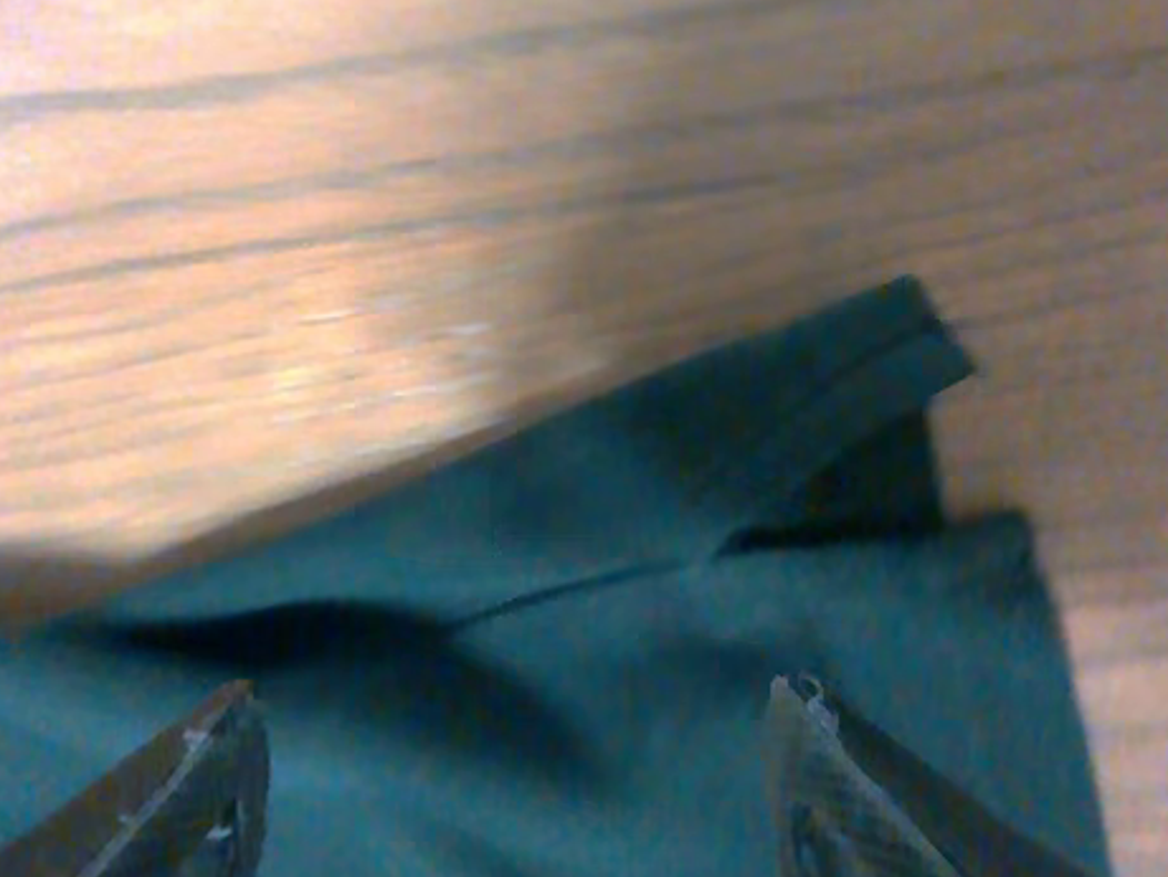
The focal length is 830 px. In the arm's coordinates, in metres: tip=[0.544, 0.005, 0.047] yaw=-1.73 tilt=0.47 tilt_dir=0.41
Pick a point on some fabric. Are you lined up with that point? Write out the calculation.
Fabric: pixel (513, 640)
Going straight down, the gripper lands at: (584, 635)
Offset right in the image ≈ -0.013 m
Offset up in the image ≈ -0.002 m
Image right, in the arm's axes = (cos(yaw), sin(yaw)) = (cos(-1.73), sin(-1.73)) = (-0.159, -0.987)
Image up, in the arm's axes = (-sin(yaw), cos(yaw)) = (0.987, -0.159)
Move = offset right * image right + offset up * image up = -0.013 * (-0.159, -0.987) + (-0.002) * (0.987, -0.159) = (0.000, 0.013) m
Target = tip + move = (0.544, 0.005) + (0.000, 0.013) = (0.544, 0.018) m
Length of the move = sqrt(0.000^2 + 0.013^2) = 0.013 m
Lined up (within 0.02 m)? 0.013 < 0.02, so yes
